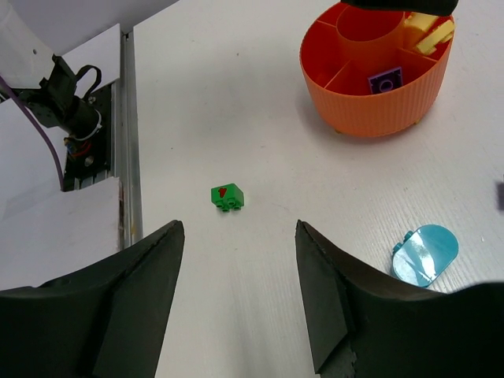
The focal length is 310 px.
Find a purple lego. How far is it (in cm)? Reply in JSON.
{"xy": [386, 82], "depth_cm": 30.8}
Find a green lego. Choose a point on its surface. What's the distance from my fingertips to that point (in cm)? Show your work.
Where the fingertips would meet: at (239, 228), depth: about 14.9 cm
Green lego: at (227, 197), depth: about 37.9 cm
Ahead = object depth - fingertip depth = 37.9 - 14.9 = 23.0 cm
Right of the fingertips: about -2.4 cm
Down from the fingertips: about -1.2 cm
Total distance = sqrt(ahead^2 + right^2 + down^2) = sqrt(23.0^2 + (-2.4)^2 + (-1.2)^2) = 23.2 cm
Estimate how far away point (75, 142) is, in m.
0.551
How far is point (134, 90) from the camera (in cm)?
59.4
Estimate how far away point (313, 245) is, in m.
0.111
